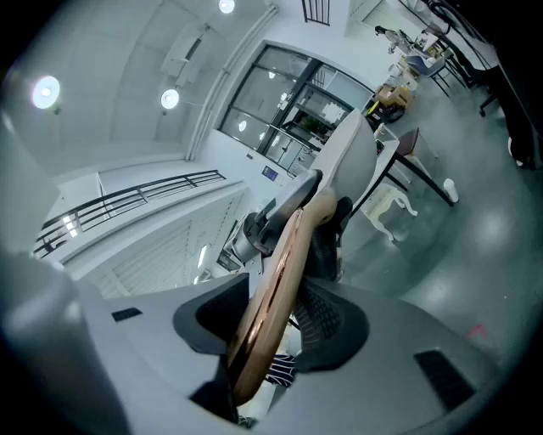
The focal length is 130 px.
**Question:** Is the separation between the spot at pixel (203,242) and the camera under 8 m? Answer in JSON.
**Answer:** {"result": true}

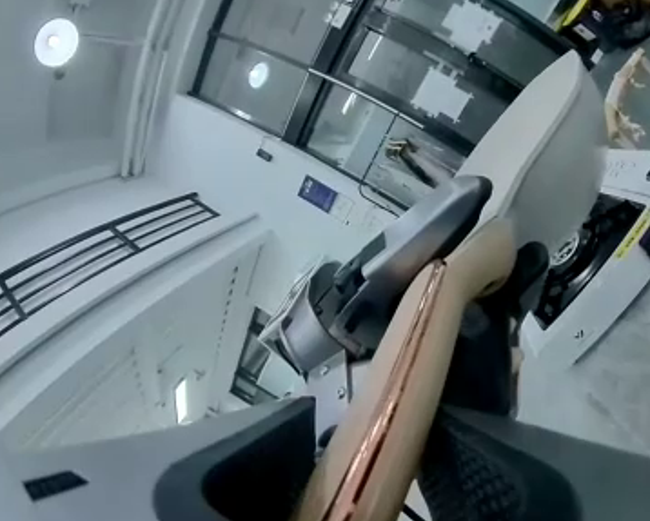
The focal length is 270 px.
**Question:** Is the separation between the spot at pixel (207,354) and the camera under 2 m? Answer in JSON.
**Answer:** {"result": false}

